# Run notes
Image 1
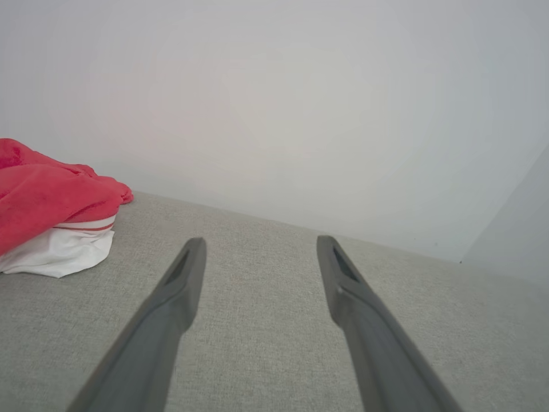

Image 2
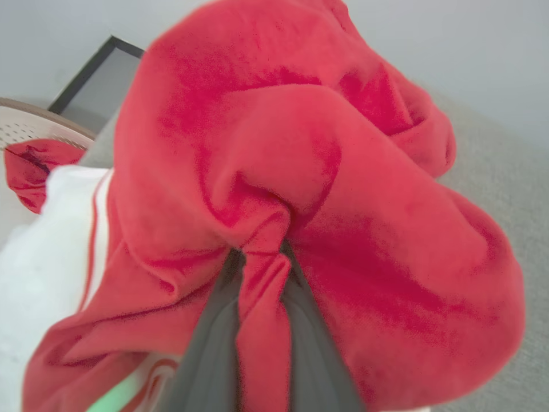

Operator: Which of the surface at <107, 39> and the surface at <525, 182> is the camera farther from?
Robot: Farther: the surface at <107, 39>
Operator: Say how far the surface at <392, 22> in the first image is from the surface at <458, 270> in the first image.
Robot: approx 45.4 cm
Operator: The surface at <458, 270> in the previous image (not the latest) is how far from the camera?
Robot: Roughly 49.4 cm.
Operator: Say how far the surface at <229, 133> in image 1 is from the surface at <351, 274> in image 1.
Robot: Somewhere around 52.3 cm.
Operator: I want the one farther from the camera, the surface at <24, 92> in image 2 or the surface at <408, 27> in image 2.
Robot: Looks like the surface at <24, 92> in image 2.
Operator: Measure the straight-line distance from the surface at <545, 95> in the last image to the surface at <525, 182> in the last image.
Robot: It's about 17.2 cm.
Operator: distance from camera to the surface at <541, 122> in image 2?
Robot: Maybe 32.9 cm.
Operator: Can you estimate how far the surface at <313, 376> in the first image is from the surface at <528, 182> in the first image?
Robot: roughly 72.8 cm
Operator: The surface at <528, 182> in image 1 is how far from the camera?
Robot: Its depth is about 65.0 cm.
